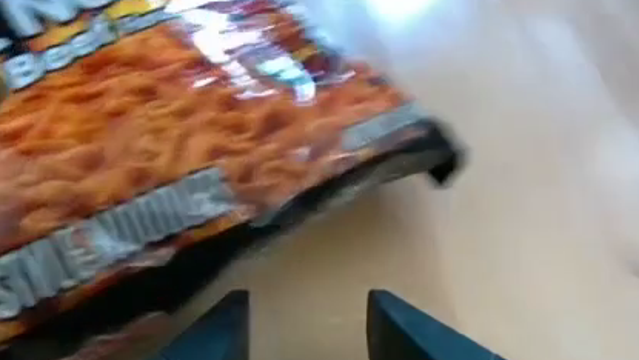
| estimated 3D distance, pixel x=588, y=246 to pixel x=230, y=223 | 0.116 meters |
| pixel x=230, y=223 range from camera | 0.091 meters |
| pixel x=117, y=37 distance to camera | 0.106 meters |
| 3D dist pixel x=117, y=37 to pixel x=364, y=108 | 0.058 meters |
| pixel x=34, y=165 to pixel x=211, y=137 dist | 0.033 meters |
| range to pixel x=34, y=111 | 0.089 meters |
